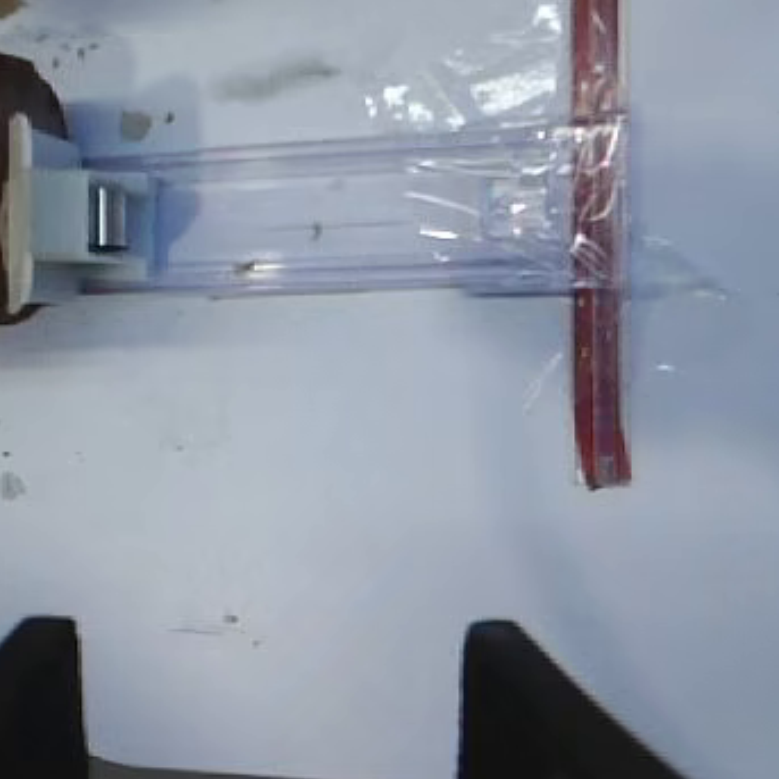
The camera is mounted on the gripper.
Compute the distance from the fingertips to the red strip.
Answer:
approx 16.0 centimeters
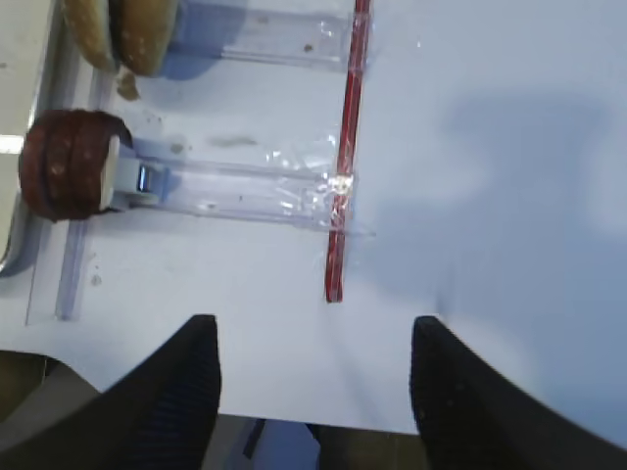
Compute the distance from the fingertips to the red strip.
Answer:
approx 18.5 centimeters
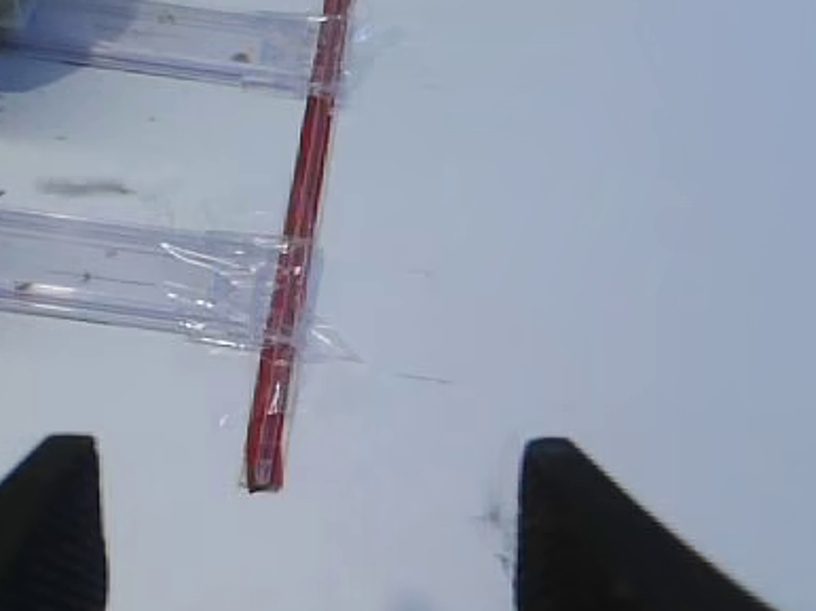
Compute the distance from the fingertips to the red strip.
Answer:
approx 18.9 centimeters
